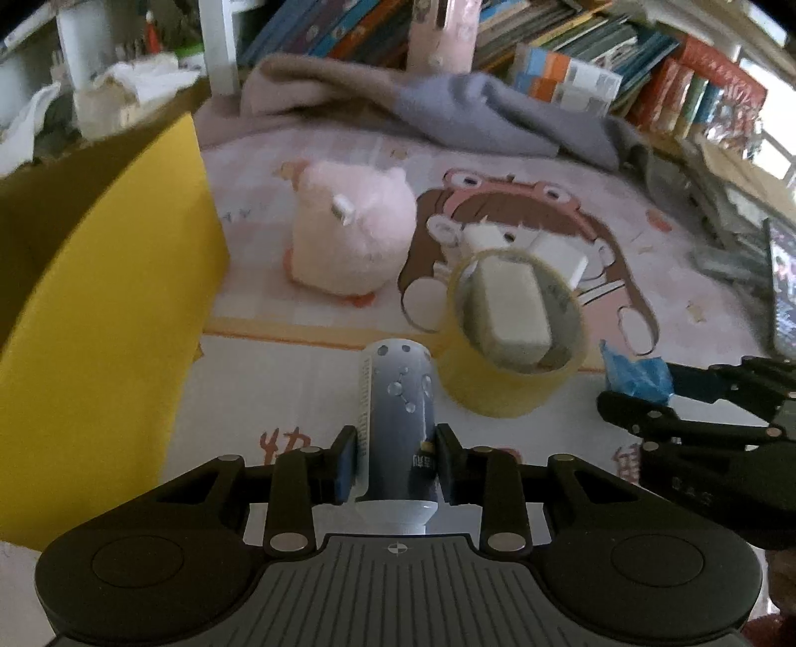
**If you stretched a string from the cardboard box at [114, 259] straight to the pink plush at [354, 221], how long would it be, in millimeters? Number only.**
117

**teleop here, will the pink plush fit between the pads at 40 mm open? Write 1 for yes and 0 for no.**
0

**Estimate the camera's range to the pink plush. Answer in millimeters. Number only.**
179

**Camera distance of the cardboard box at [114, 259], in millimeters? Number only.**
119

